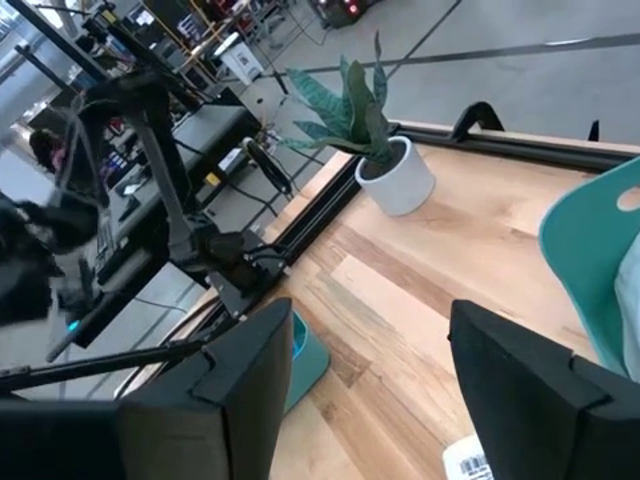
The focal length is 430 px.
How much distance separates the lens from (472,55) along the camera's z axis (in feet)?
9.073

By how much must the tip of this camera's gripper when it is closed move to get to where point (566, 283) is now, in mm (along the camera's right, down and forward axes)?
(171, 13, 210)

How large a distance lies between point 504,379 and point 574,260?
303 millimetres

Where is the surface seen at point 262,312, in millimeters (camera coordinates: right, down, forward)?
(-13, 16, 95)

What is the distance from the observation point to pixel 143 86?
64.8 cm

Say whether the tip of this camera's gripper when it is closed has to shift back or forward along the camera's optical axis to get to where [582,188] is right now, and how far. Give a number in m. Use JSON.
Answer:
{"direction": "forward", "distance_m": 0.211}

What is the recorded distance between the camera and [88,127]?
1.946 ft

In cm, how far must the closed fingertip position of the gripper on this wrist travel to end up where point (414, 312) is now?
41.9

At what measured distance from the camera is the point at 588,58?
6.660 ft

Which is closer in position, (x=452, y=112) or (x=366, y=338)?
(x=366, y=338)

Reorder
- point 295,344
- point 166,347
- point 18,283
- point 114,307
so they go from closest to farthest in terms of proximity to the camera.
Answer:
point 18,283, point 295,344, point 166,347, point 114,307

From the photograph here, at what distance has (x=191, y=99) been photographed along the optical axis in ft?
4.895

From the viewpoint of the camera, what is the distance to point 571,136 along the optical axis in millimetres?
1774

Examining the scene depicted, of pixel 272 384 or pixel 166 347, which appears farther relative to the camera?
pixel 166 347

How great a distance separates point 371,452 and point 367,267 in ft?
0.848

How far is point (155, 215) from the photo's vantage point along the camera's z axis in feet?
3.572

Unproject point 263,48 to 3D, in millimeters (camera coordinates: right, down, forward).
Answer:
(-777, -2640, 6016)

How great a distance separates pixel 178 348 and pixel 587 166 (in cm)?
63.5

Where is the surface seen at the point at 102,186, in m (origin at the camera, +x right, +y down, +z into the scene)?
(-0.287, -0.071, 0.578)

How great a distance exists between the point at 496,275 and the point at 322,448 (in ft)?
0.881

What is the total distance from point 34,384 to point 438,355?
0.570m

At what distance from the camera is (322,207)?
0.791 metres

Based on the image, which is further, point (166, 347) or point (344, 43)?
point (344, 43)

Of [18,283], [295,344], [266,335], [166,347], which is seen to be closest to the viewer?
[266,335]

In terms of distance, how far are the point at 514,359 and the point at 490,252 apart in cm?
45.3

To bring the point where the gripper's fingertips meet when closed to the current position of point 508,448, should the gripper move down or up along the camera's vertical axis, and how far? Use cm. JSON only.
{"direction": "down", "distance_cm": 1.8}

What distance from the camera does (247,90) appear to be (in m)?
5.819
